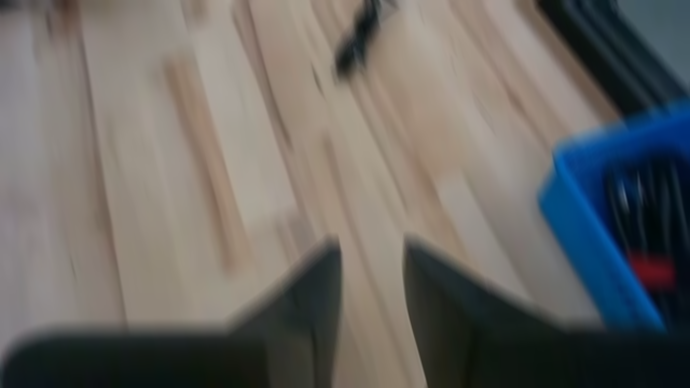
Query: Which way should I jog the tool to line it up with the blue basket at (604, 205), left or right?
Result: Right.
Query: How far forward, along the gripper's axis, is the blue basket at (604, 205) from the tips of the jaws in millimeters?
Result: 118 mm.
